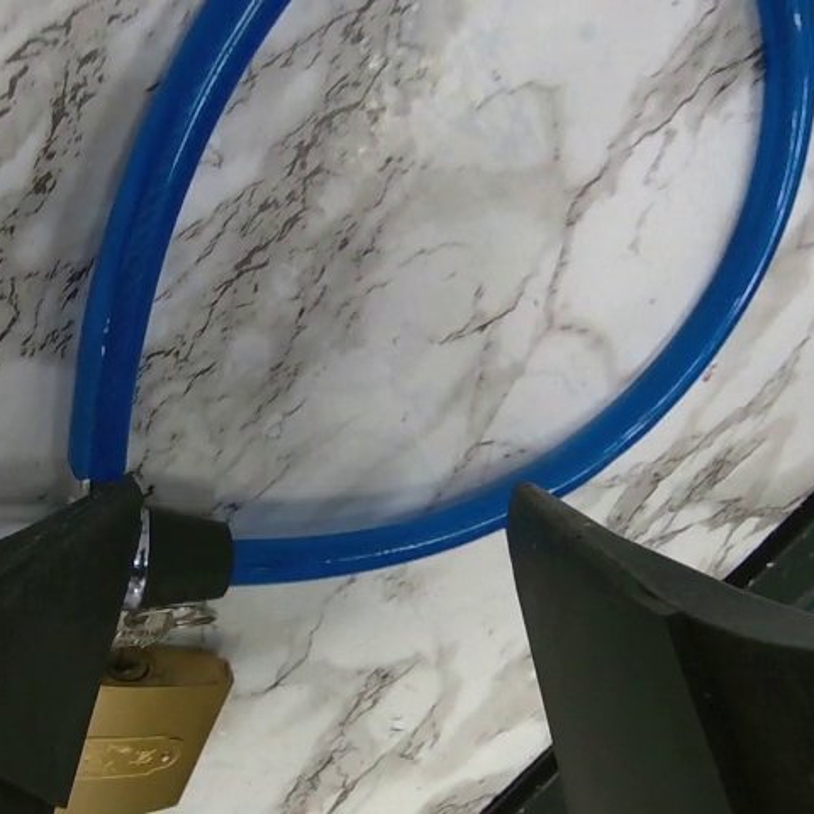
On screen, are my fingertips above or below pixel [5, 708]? In the picture, the fingertips are above pixel [5, 708].
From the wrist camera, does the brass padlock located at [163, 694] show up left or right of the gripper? Pretty sure it's left.
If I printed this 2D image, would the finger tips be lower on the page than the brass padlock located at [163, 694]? No.
